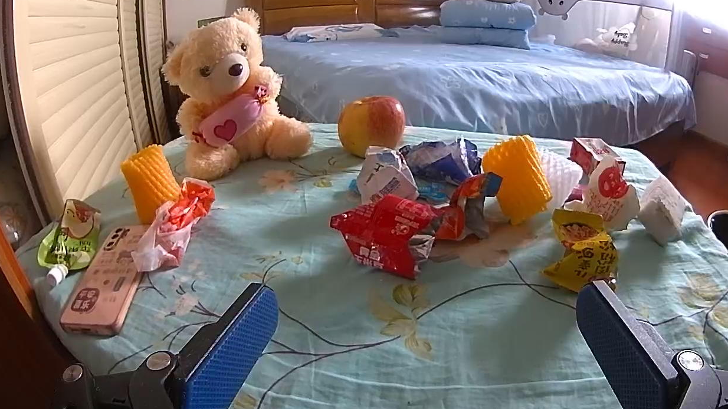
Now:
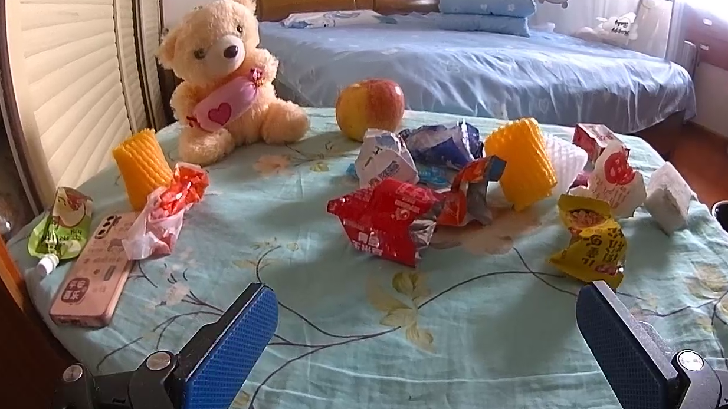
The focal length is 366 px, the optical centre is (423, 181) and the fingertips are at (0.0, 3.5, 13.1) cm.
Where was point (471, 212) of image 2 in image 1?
[469, 226]
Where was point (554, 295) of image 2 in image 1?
[548, 306]
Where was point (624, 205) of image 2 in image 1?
[617, 218]
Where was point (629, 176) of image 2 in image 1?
[622, 189]
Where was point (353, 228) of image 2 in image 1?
[355, 242]
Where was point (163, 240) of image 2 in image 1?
[172, 252]
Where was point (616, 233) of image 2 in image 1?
[607, 246]
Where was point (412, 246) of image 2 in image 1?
[411, 260]
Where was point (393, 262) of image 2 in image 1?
[393, 274]
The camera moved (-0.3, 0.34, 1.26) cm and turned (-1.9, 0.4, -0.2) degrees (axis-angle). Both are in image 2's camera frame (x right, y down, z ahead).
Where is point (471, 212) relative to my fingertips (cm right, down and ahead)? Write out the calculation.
In image 1: (469, 226)
Lens distortion: small
Corrected for the turn = (469, 226) rotated by (1.9, -0.4, 0.2) degrees = (466, 214)
Parallax in x = 466 − 471 = -5 px, too small to triangulate
Depth by eye ≈ 31.5 cm
Right of the camera = (x − centre x) × depth ÷ focal length = (471 − 423) × 31.5 ÷ 366 = 4.1 cm
Down from the camera = (y − centre y) × depth ÷ focal length = (212 − 181) × 31.5 ÷ 366 = 2.7 cm
Offset = (right, down, depth) − fingertips = (4.1, 2.7, 31.5) − (0.0, 3.5, 13.1) = (4.1, -0.8, 18.4) cm
Between the fingers? no
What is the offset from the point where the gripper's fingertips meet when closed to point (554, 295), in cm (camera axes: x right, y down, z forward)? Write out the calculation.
In image 1: (548, 306)
Lens distortion: significant, but it mostly cancels in the depth
Corrected for the turn = (548, 306) rotated by (1.9, -0.4, 0.2) degrees = (543, 293)
Parallax in x = 543 − 554 = -11 px
Pixels from centre = 543 − 423 = 120 px
Depth = (focal length × move right − pixels from centre × move ahead) ÷ parallax = (366 × (-0.3) − 120 × 1.26) ÷ (-11) = (-109.8 − 151.2) ÷ (-11) = -261 ÷ (-11) = 23.7 cm
Right of the camera ≈ 9.2 cm
Down from the camera ≈ 8.1 cm
Offset = (right, down, depth) − fingertips = (9.2, 8.1, 23.7) − (0.0, 3.5, 13.1) = (9.2, 4.6, 10.6) cm
Between the fingers? no
